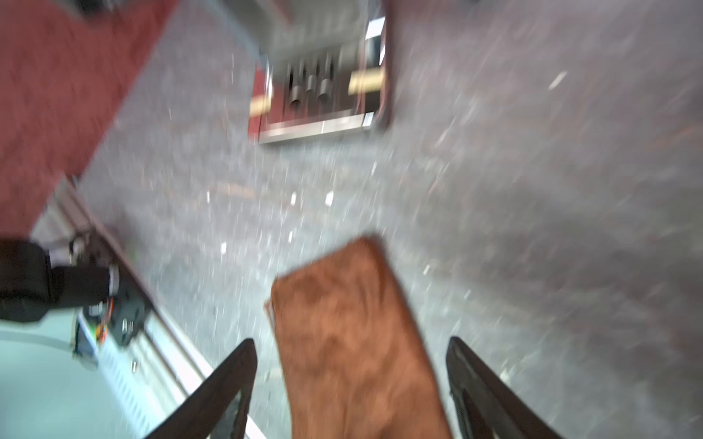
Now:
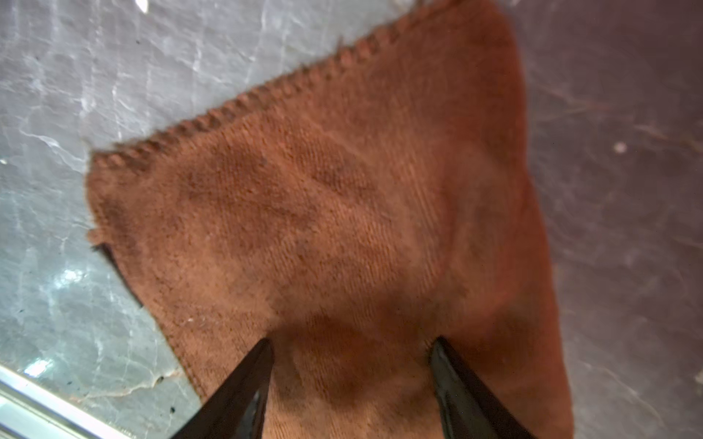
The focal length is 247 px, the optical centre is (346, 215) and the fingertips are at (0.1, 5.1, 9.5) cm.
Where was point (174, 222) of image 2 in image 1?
[292, 296]
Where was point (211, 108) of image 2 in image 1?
[304, 264]
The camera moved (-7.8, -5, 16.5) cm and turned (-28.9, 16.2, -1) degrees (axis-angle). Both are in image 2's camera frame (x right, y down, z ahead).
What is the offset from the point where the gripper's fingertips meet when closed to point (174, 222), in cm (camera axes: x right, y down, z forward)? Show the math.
Match in image 1: (292, 296)
Lens distortion: small, but non-square pixels can throw off triangulation
Depth ≈ 8.8 cm
Right of the camera = (x - centre x) * depth / focal length = (174 - 346) * 8.8 / 247 = -6.1 cm
Down from the camera = (y - centre y) * depth / focal length = (222 - 215) * 8.8 / 247 = 0.2 cm
Offset = (right, down, depth) - fingertips = (-6.1, 0.2, 8.8) - (0.1, 5.1, 9.5) = (-6.2, -4.9, -0.7) cm
Between the fingers? no
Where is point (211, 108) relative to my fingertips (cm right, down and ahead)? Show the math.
Match in image 1: (304, 264)
Lens distortion: small, but non-square pixels can throw off triangulation
Depth ≈ 8.2 cm
Right of the camera ≈ -4.5 cm
Down from the camera ≈ -3.3 cm
Offset = (right, down, depth) - fingertips = (-4.5, -3.3, 8.2) - (0.1, 5.1, 9.5) = (-4.6, -8.4, -1.3) cm
Between the fingers? no
